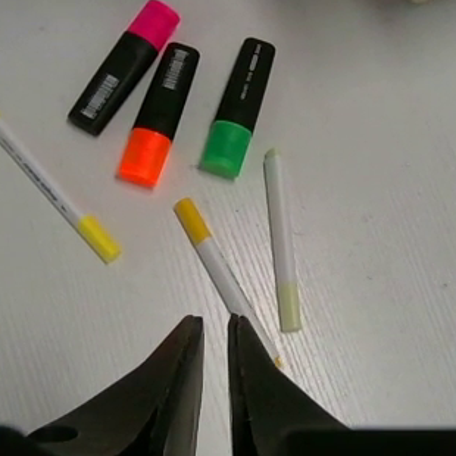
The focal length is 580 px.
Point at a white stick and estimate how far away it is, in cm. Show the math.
Position in the image: (280, 224)
Opposite edges: (273, 150), (291, 332)
Apparent size = √((291 − 273)² + (332 − 150)²) = 183 px
Actual size ≈ 12.3 cm
Distance from the camera = focal length × actual size ÷ apparent size = 580 × 12.3 ÷ 183 = 39.0 cm
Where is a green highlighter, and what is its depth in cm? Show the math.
Position in the image: (234, 121)
Opposite edges: (220, 102), (258, 114)
Apparent size = √((258 − 220)² + (114 − 102)²) = 40 px
Actual size ≈ 2.7 cm
Distance from the camera = focal length × actual size ÷ apparent size = 580 × 2.7 ÷ 40 = 39.1 cm
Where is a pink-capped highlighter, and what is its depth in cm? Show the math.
Position in the image: (133, 55)
Opposite edges: (107, 55), (140, 78)
Apparent size = √((140 − 107)² + (78 − 55)²) = 40 px
Actual size ≈ 2.7 cm
Distance from the camera = focal length × actual size ÷ apparent size = 580 × 2.7 ÷ 40 = 39.1 cm
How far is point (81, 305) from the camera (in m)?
0.350
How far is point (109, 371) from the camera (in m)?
0.343
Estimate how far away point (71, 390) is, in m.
0.337
